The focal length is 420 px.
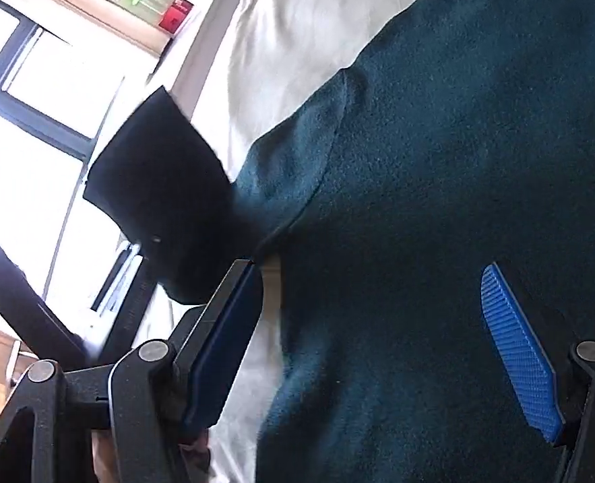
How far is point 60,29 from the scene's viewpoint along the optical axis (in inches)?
87.63

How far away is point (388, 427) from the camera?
0.244 meters

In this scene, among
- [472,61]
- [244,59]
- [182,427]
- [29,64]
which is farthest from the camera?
[29,64]

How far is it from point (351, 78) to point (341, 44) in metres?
0.065

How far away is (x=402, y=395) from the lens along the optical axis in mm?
243

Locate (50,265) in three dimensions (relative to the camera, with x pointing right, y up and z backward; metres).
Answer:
(-1.542, -0.220, -2.260)

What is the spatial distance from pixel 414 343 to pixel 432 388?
0.105 feet

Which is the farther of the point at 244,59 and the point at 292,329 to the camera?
the point at 244,59

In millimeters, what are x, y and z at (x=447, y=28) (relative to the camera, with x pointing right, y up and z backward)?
(117, 168, -283)

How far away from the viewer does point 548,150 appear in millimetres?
197

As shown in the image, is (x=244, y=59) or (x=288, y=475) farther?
(x=244, y=59)

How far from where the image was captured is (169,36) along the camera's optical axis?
7.661 ft

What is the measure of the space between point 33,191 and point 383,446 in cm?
267.4

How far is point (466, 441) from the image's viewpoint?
7.75 inches

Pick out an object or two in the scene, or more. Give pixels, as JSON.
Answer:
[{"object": "raised sleeve", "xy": [161, 185]}]

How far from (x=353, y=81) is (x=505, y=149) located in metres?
0.192

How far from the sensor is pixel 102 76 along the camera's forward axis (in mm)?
2469

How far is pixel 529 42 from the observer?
0.217 meters
